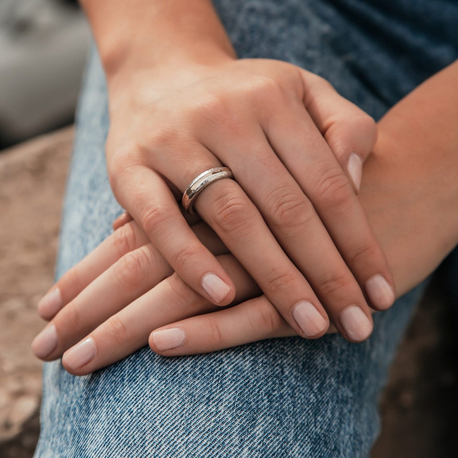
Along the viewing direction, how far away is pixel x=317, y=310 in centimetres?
21.3cm

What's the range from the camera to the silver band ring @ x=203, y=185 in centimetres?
21.5cm

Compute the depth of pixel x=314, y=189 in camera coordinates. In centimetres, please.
21.8cm

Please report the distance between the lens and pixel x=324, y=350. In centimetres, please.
22.8cm

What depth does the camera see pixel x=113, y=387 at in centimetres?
21.4cm

